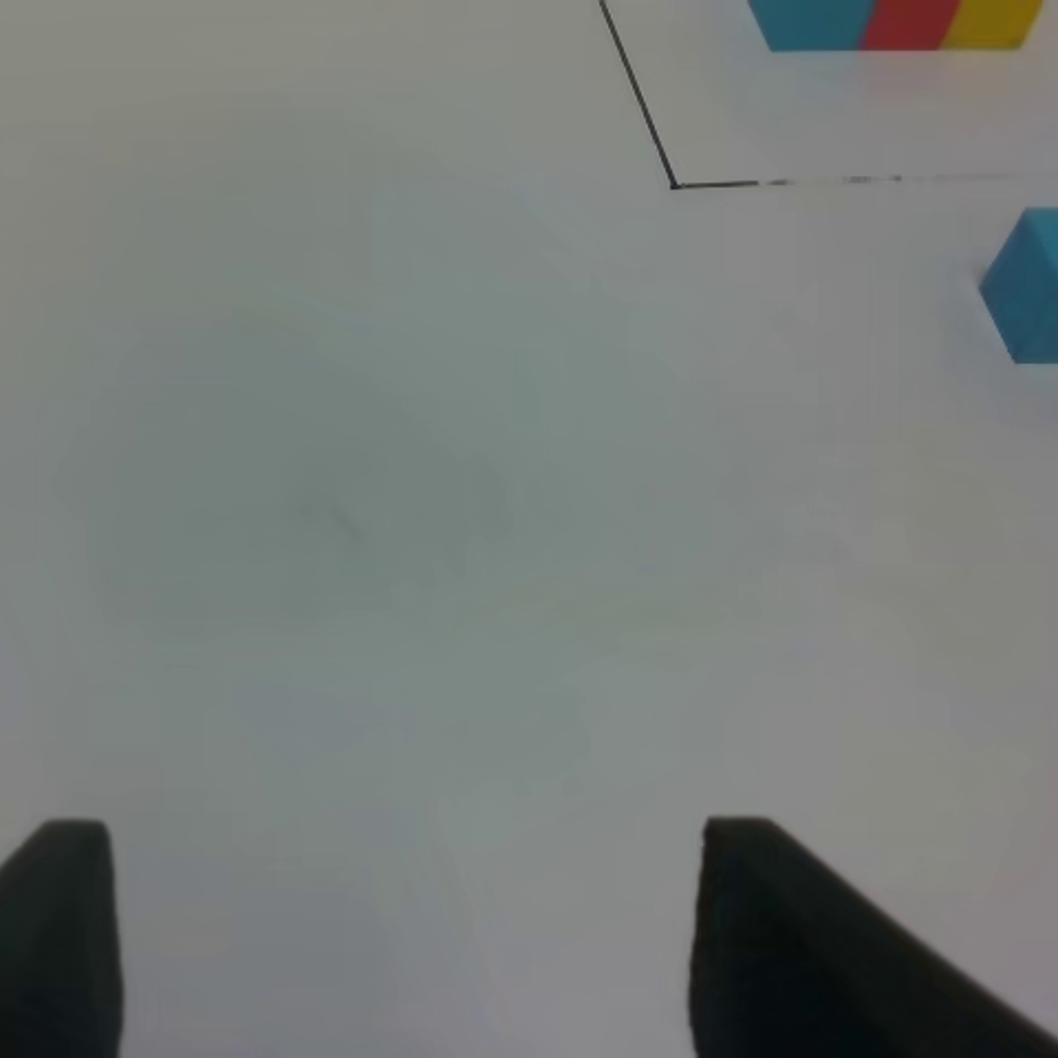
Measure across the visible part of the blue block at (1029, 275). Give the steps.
Physical size ≈ 5.6 cm
Edge pixels: (1029, 210), (1029, 362)
Apparent size = 362 - 210 = 152 px
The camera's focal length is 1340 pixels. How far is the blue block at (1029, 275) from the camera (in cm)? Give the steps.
Depth = focal length · physical size / apparent size = 1340 · 5.6 / 152 = 49.4 cm
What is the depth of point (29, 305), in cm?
48.2
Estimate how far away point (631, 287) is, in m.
0.513
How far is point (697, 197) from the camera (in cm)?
54.7
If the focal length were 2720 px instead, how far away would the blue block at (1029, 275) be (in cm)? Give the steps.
Depth = focal length · physical size / apparent size = 2720 · 5.6 / 152 = 100.2 cm
